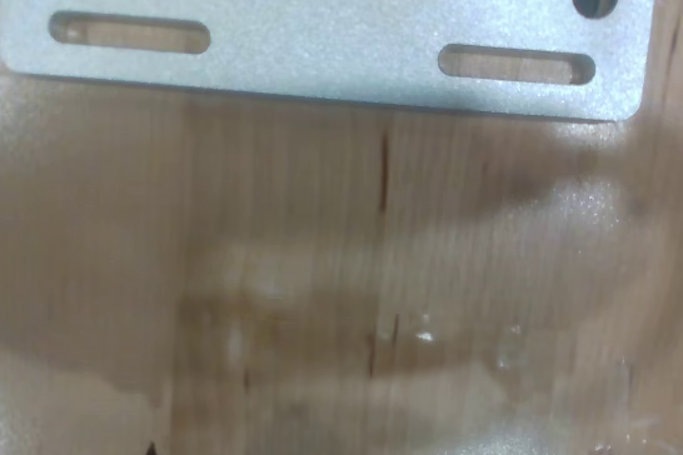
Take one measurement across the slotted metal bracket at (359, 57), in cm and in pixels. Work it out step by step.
Physical span: about 12.8 cm
Endpoints: (0, 57), (646, 57)
Span in the image = 646 - 0 = 646 px
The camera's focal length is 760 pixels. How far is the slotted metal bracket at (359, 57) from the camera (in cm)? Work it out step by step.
Distance from the camera = focal length * physical span / span in the image = 760 * 12.8 / 646 = 15.1 cm
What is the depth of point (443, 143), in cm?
16.2
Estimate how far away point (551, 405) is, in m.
0.18
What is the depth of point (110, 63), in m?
0.15
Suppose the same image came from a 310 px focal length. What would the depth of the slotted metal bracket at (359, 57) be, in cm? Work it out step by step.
Distance from the camera = focal length * physical span / span in the image = 310 * 12.8 / 646 = 6.1 cm
